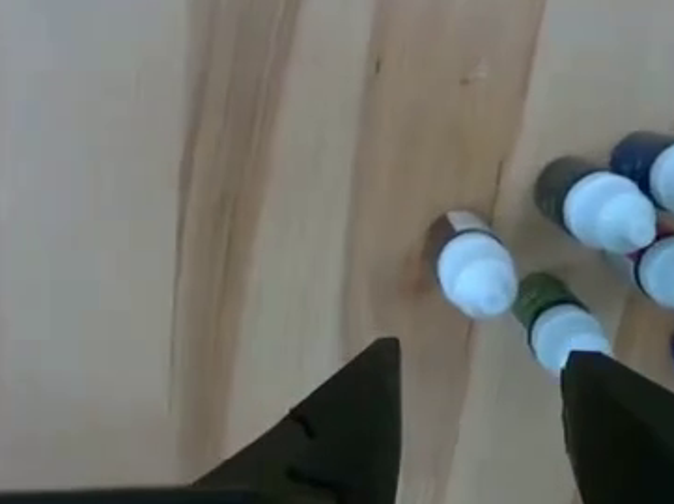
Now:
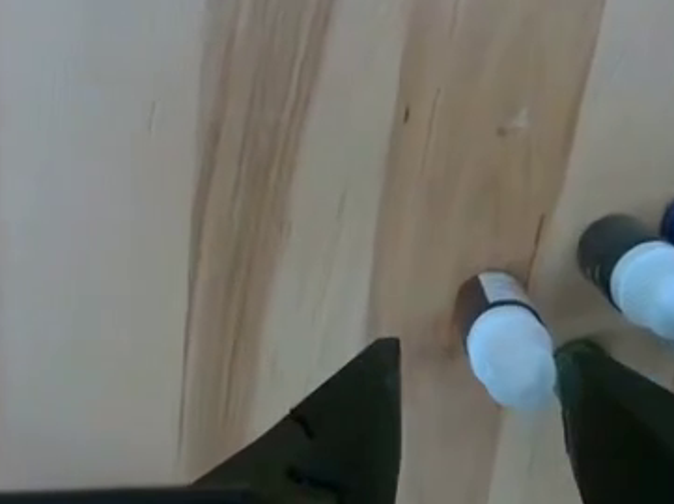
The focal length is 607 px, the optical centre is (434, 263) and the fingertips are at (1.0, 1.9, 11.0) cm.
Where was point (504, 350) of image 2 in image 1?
[471, 269]
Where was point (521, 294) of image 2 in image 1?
[486, 227]
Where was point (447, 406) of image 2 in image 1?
[421, 336]
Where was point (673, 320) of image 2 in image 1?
[618, 235]
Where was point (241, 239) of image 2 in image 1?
[227, 184]
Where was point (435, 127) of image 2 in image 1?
[404, 78]
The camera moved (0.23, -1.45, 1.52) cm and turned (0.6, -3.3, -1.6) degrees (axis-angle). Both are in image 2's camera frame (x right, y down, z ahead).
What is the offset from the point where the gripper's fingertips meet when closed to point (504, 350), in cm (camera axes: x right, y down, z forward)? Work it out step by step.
Same point in image 1: (471, 269)
Lens distortion: small
Corrected for the turn = (471, 269) rotated by (-0.6, 3.3, 1.6) degrees = (506, 277)
Shift in y = 277 - 350 = -73 px
Pixels from centre = 277 - 263 = 14 px
Depth = (focal length · move down - pixels from centre · move ahead) / shift = (607 · (-1.45) - 14 · 1.52) / (-73) = (-880.15 - 21.28) / (-73) = -901.43 / (-73) = 12.3 cm
Right of the camera = (x - centre x) · depth / focal length = (504 - 434) · 12.3 / 607 = 1.4 cm
Down from the camera = (y - centre y) · depth / focal length = (350 - 263) · 12.3 / 607 = 1.8 cm
From the fingertips = (right, down, depth) - fingertips = (1.4, 1.8, 12.3) - (1.0, 1.9, 11.0) = (0.4, -0.1, 1.3) cm
Between the fingers? maybe
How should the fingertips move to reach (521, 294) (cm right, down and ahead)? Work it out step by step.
Same point in image 1: (486, 227)
Lens distortion: small
Corrected for the turn = (486, 227) rotated by (-0.6, 3.3, 1.6) degrees = (522, 235)
Shift in y = 235 - 294 = -59 px
Pixels from centre = 235 - 263 = -28 px
Depth = (focal length · move down - pixels from centre · move ahead) / shift = (607 · (-1.45) - (-28) · 1.52) / (-59) = (-880.15 - (-42.56)) / (-59) = -837.59 / (-59) = 14.2 cm
Right of the camera = (x - centre x) · depth / focal length = (521 - 434) · 14.2 / 607 = 2.0 cm
Down from the camera = (y - centre y) · depth / focal length = (294 - 263) · 14.2 / 607 = 0.7 cm
From the fingertips = (right, down, depth) - fingertips = (2.0, 0.7, 14.2) - (1.0, 1.9, 11.0) = (1.0, -1.2, 3.2) cm
Between the fingers? no
